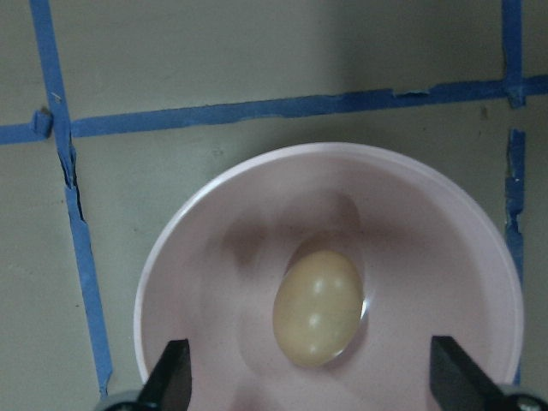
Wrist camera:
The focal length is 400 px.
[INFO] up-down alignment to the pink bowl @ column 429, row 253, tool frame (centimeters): up 3
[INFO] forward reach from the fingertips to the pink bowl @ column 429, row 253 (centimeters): 3
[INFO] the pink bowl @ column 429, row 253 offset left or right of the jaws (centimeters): right 6
